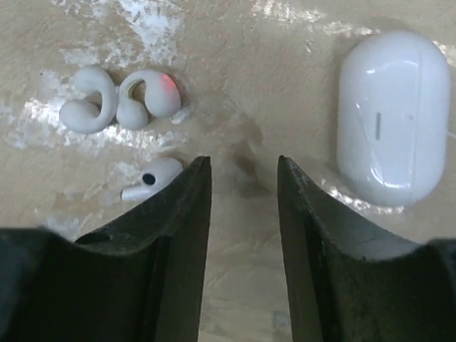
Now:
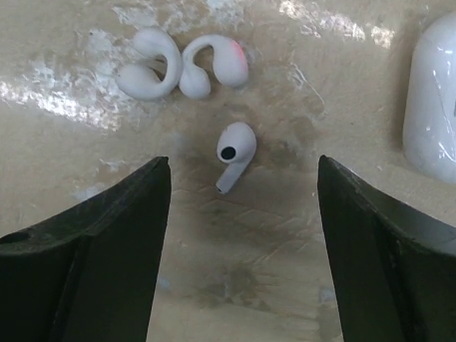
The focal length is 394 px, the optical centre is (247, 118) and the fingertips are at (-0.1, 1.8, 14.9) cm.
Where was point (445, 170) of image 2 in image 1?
[376, 192]
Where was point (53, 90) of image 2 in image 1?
[12, 126]
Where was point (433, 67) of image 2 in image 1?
[354, 92]
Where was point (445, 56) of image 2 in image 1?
[364, 81]
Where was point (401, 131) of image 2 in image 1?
[335, 154]
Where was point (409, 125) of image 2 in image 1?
[340, 149]
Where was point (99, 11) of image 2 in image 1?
[47, 53]
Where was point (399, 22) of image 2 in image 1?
[328, 47]
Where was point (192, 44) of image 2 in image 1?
[126, 79]
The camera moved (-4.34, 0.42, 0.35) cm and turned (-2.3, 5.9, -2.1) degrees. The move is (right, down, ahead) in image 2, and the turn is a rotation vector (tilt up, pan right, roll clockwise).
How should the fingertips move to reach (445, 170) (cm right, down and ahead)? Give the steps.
Same point in image 1: (376, 192)
Lens distortion: small
Without the rotation = (376, 192) rotated by (2.3, -5.9, 2.1) degrees = (329, 178)
Parallax in x = 329 - 445 = -116 px
Pixels from centre = 329 - 247 = 82 px
Depth = (focal length * move right - pixels from centre * move ahead) / parallax = (394 * (-4.34) - 82 * 0.35) / (-116) = (-1709.96 - 28.7) / (-116) = -1738.66 / (-116) = 15.0 cm
Right of the camera = (x - centre x) * depth / focal length = (445 - 247) * 15.0 / 394 = 7.5 cm
Down from the camera = (y - centre y) * depth / focal length = (170 - 118) * 15.0 / 394 = 2.0 cm
From the fingertips = (right, down, depth) - fingertips = (7.5, 2.0, 15.0) - (-0.1, 1.8, 14.9) = (7.6, 0.2, 0.1) cm
Between the fingers? no
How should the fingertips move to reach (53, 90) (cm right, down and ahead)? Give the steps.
Same point in image 1: (12, 126)
Lens distortion: small
Without the rotation = (12, 126) rotated by (2.3, -5.9, 2.1) degrees = (-47, 100)
Parallax in x = -47 - 53 = -100 px
Pixels from centre = -47 - 247 = -294 px
Depth = (focal length * move right - pixels from centre * move ahead) / parallax = (394 * (-4.34) - (-294) * 0.35) / (-100) = (-1709.96 - (-102.9)) / (-100) = -1607.06 / (-100) = 16.1 cm
Right of the camera = (x - centre x) * depth / focal length = (53 - 247) * 16.1 / 394 = -7.9 cm
Down from the camera = (y - centre y) * depth / focal length = (90 - 118) * 16.1 / 394 = -1.1 cm
From the fingertips = (right, down, depth) - fingertips = (-7.9, -1.1, 16.1) - (-0.1, 1.8, 14.9) = (-7.8, -2.9, 1.2) cm
Between the fingers? no
